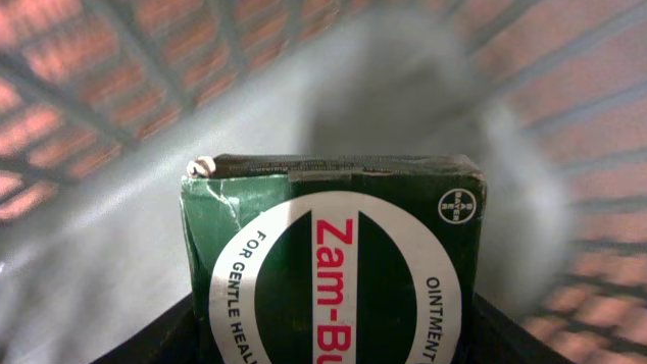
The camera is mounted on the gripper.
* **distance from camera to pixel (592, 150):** 20 cm
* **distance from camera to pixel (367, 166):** 7 cm
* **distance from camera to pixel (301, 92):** 22 cm
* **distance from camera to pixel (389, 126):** 23 cm
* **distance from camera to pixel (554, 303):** 21 cm
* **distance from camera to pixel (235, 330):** 7 cm
